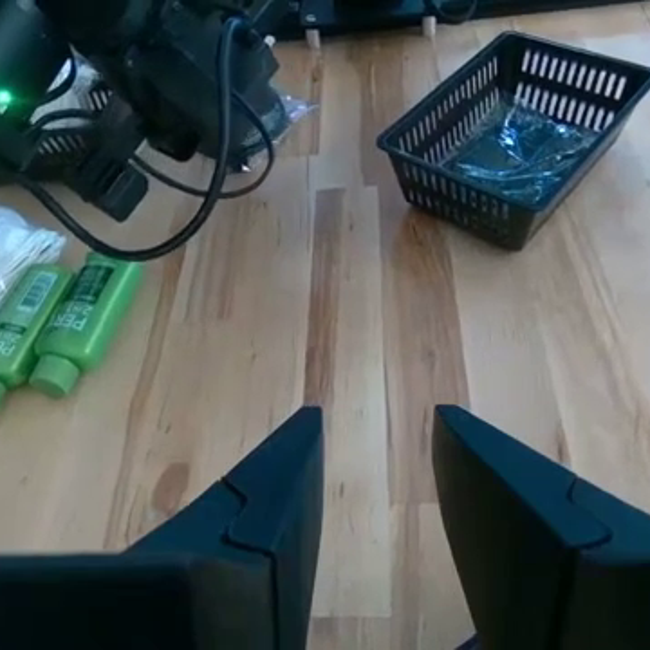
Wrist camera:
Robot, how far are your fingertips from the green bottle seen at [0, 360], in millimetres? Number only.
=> 296
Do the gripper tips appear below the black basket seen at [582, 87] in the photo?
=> yes
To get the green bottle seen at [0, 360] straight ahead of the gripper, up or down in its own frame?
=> down
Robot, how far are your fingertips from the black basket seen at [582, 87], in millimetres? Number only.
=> 378
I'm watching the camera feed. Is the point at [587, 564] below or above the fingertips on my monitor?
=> below
